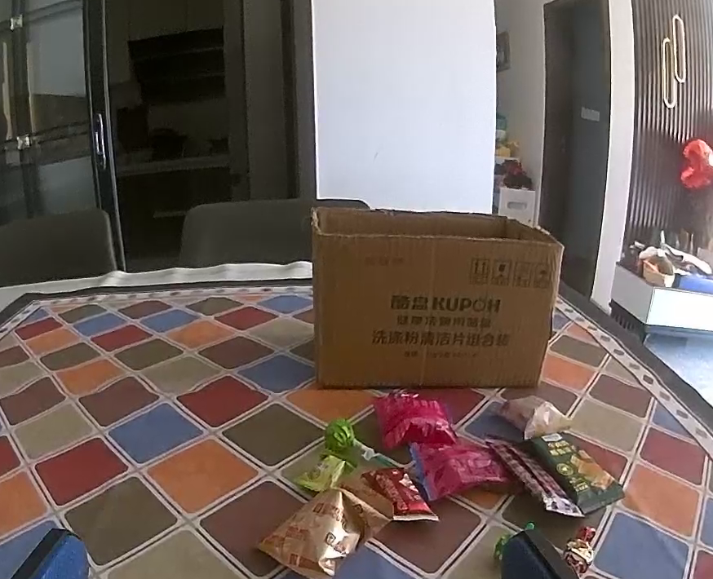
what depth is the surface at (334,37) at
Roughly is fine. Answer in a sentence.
Along the camera's viewing axis, the surface at (334,37) is 5 feet out.
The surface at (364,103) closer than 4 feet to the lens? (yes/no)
no
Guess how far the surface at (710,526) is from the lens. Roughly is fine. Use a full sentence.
The distance from the camera to the surface at (710,526) comes out to 1 foot.
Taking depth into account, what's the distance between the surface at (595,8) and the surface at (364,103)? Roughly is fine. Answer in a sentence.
The vector from the surface at (595,8) to the surface at (364,103) has a length of 8 feet.
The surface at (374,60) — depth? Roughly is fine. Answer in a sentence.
The camera is separated from the surface at (374,60) by 5 feet.
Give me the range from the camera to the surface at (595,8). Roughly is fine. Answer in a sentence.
Measured from the camera, the surface at (595,8) is 9 feet away.
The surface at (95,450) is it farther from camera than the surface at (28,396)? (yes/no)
no
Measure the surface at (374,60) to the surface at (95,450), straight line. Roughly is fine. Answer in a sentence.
The distance of the surface at (374,60) from the surface at (95,450) is about 5 feet.
